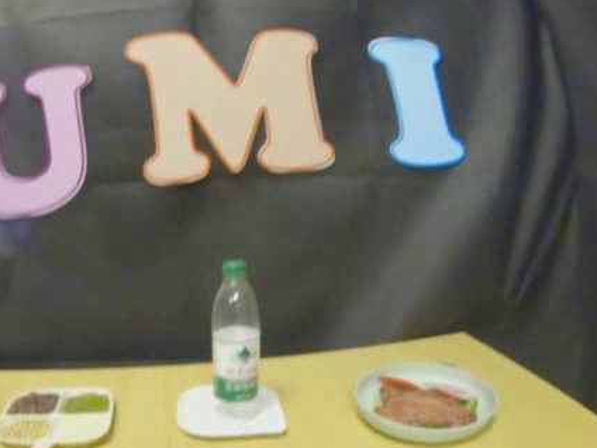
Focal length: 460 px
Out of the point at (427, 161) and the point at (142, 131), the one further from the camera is the point at (427, 161).
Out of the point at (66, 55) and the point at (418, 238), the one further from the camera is the point at (418, 238).
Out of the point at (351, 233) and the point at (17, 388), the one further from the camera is the point at (351, 233).
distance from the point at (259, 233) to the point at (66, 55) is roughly 19.2in
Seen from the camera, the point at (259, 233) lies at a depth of 31.1in.
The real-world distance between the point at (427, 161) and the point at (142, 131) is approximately 20.6in.
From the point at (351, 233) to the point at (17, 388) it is 25.3in.
